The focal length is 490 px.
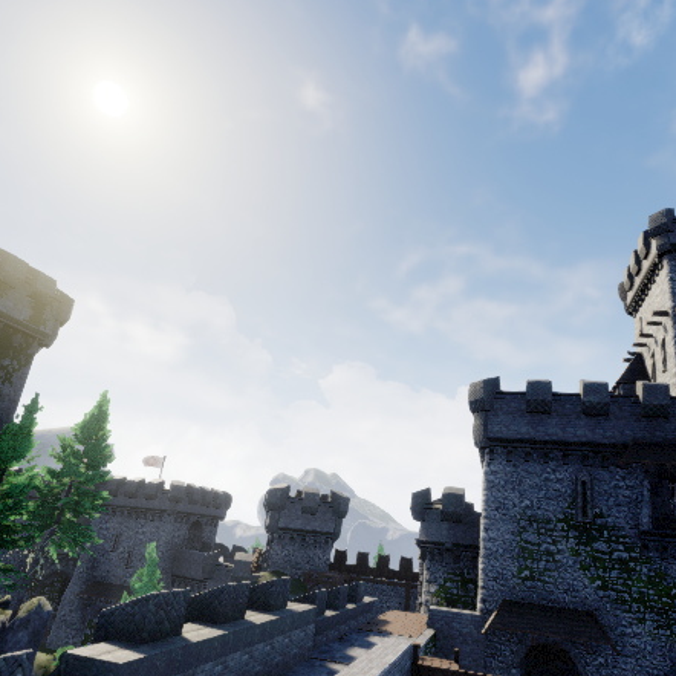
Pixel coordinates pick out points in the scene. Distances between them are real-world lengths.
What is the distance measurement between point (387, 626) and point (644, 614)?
12709 millimetres

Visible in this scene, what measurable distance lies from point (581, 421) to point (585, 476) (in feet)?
9.88

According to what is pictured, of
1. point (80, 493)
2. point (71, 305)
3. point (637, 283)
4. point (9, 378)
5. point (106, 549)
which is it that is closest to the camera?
point (80, 493)

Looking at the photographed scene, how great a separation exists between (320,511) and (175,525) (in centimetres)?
2080

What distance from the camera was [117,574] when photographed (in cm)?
5192

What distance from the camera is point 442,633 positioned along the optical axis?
78.3 feet

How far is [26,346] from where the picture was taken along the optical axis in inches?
1376

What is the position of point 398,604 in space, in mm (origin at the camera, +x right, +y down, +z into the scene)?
(5087, 22233, 38319)

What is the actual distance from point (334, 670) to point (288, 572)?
26.0 metres

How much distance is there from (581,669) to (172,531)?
142 feet

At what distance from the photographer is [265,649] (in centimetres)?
1346

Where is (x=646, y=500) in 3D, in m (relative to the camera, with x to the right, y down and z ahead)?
(16.02, 8.51, 23.27)

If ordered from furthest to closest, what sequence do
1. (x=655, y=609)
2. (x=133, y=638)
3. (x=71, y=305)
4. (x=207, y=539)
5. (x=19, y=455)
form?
(x=207, y=539) → (x=71, y=305) → (x=19, y=455) → (x=655, y=609) → (x=133, y=638)

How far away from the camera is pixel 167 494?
5332 cm

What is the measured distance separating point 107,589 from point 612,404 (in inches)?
2030

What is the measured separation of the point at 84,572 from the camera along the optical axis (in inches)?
2072

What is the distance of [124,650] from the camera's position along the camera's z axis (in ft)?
30.8

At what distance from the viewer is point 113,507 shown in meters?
54.9

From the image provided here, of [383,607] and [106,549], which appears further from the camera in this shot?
[106,549]

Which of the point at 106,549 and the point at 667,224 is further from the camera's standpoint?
the point at 106,549

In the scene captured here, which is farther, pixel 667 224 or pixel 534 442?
pixel 667 224

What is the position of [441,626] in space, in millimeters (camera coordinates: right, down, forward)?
(5472, 15245, 24034)

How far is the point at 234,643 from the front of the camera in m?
12.0
